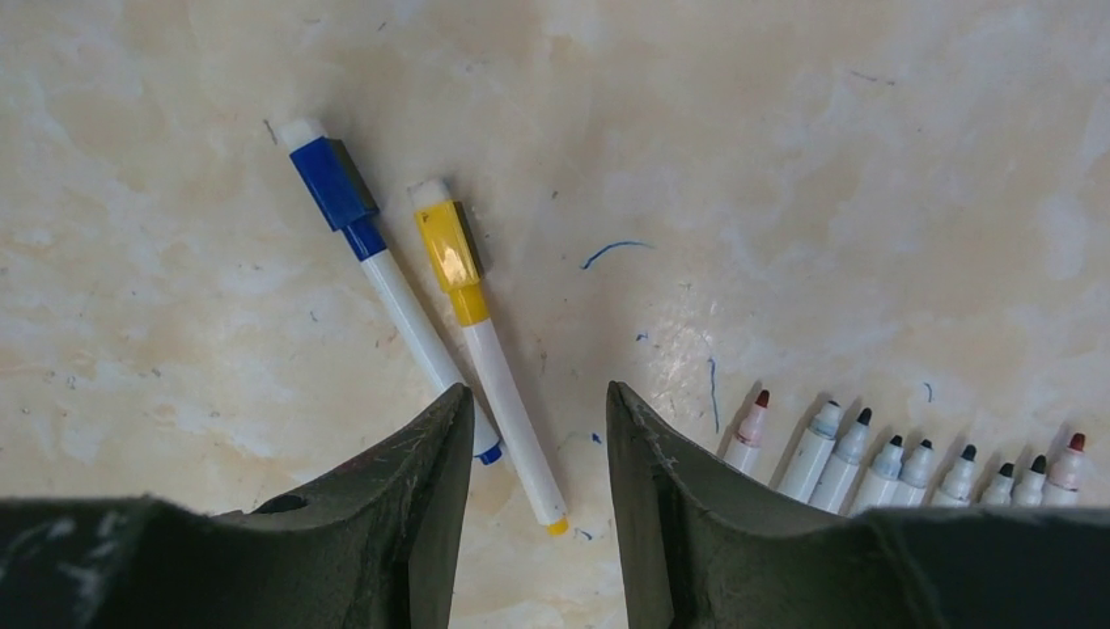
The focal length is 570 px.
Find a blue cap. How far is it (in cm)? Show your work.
Location: (321, 157)
Endpoints: (311, 142), (375, 252)
Span in the image = sqrt((375 - 311)^2 + (252 - 142)^2) = 127 px
Real span: about 3.3 cm
Distance = focal length * real span / span in the image = 570 * 3.3 / 127 = 14.8 cm
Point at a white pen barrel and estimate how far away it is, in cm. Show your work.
Location: (483, 343)
Endpoints: (475, 325), (555, 523)
Span in the image = sqrt((555 - 475)^2 + (523 - 325)^2) = 214 px
Real span: about 6.6 cm
Distance = focal length * real span / span in the image = 570 * 6.6 / 214 = 17.6 cm
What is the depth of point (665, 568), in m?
0.074
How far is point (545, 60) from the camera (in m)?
0.156
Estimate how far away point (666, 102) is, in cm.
15.8
